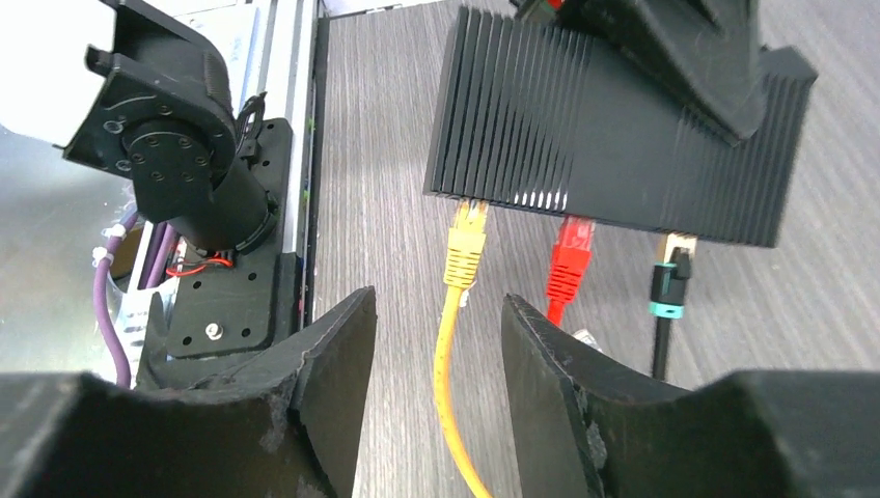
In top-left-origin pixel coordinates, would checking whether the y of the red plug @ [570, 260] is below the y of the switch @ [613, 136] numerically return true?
no
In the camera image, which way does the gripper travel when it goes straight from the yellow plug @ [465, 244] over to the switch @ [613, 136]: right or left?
right
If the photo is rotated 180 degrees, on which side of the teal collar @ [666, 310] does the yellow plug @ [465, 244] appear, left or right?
right
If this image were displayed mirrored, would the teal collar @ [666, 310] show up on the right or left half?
left
